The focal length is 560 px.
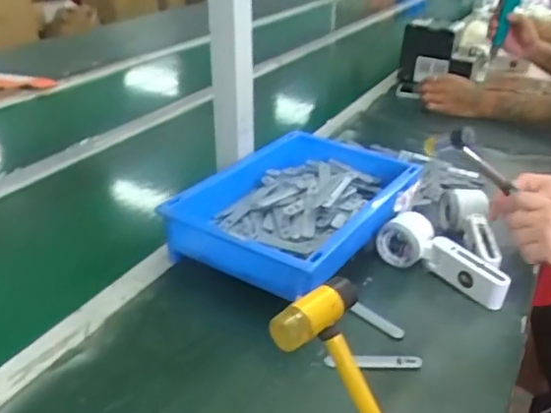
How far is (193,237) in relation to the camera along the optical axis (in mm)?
646

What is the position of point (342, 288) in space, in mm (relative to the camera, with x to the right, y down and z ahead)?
(45, 55, 379)

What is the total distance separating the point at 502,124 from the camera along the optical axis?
4.253 feet

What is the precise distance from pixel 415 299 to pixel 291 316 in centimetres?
34.8

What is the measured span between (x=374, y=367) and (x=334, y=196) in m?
0.239

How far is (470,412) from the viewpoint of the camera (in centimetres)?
51.5

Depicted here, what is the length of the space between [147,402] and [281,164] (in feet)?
1.313

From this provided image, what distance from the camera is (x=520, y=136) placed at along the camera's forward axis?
124.4cm

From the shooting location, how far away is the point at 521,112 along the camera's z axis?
1.265 meters

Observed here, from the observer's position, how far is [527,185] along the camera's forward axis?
29.10 inches

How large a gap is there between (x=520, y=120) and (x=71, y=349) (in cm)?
110.5

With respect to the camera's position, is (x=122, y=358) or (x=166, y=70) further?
(x=166, y=70)

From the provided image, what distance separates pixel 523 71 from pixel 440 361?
125.2 cm

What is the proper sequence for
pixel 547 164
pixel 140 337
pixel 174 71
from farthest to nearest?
1. pixel 174 71
2. pixel 547 164
3. pixel 140 337

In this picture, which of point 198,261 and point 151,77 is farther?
point 151,77

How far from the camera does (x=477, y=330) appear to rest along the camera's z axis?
615 mm

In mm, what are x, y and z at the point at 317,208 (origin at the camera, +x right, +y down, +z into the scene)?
(52, 3, 699)

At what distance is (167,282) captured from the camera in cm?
65.1

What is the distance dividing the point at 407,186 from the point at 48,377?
492 millimetres

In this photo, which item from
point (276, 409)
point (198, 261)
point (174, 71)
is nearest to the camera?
point (276, 409)

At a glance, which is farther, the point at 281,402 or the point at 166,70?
the point at 166,70

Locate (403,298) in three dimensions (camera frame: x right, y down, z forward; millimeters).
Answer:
(152, 109, 665)

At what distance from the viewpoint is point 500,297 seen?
62.9cm
